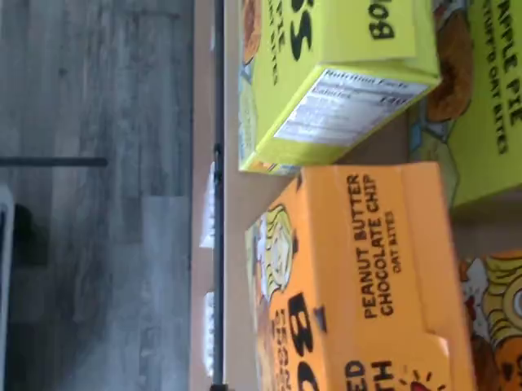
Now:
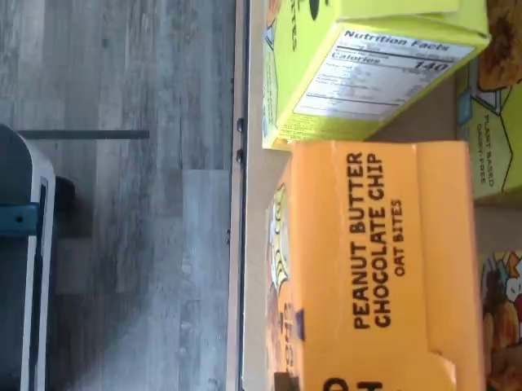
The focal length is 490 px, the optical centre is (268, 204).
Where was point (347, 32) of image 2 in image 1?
[327, 72]
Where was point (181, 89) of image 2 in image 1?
[140, 117]
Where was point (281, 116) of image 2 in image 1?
[261, 141]
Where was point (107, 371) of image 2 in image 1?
out of view
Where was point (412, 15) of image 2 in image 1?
[379, 59]
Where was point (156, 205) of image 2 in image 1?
[114, 232]
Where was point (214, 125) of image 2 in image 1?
[174, 152]
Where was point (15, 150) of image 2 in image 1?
out of view
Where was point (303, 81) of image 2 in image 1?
[285, 111]
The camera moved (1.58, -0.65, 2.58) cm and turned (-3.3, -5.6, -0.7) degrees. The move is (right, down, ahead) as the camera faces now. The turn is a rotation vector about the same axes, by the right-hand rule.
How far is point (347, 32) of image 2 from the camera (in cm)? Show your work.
Match in image 1: (327, 72)
Lens distortion: small
With the camera's turn undone = (327, 72) rotated by (3.3, 5.6, 0.7) degrees = (380, 40)
Shift in x = 380 − 347 = 33 px
Pixels from centre = 380 − 268 = 112 px
Depth = (focal length × move right − pixels from centre × move ahead) / shift = (490 × 1.58 − 112 × 2.58) / 33 = (774.2 − 288.96) / 33 = 485.24 / 33 = 14.7 cm
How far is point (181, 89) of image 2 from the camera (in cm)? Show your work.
Match in image 1: (140, 117)
Lens distortion: small
With the camera's turn undone = (140, 117) rotated by (3.3, 5.6, 0.7) degrees = (190, 88)
Shift in x = 190 − 181 = 9 px, too small to triangulate
Depth by eye ≈ 103.0 cm
